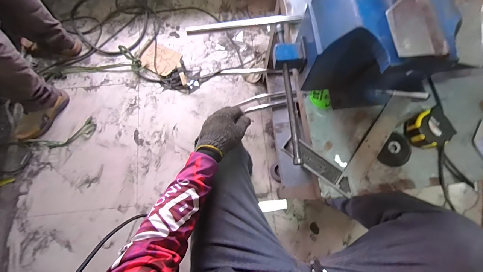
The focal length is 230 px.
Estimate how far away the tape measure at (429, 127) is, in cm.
53.2
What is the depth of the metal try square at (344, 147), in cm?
54.7
